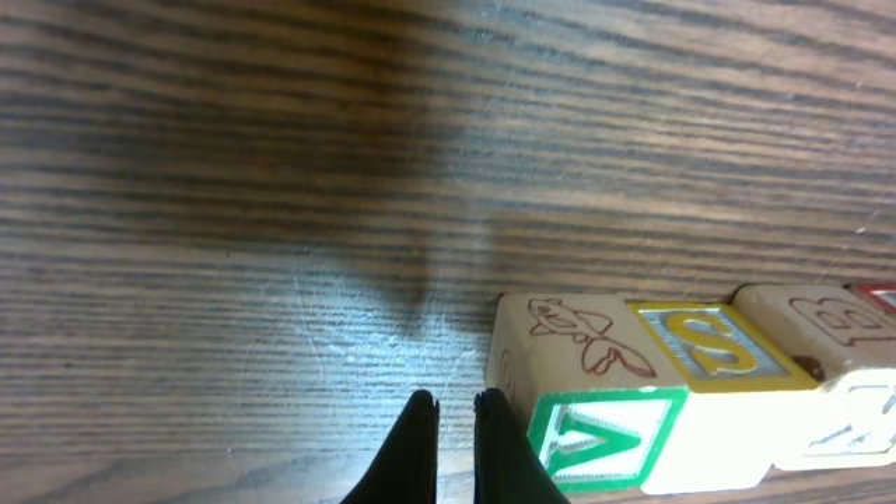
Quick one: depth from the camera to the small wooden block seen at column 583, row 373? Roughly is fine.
About 8 centimetres
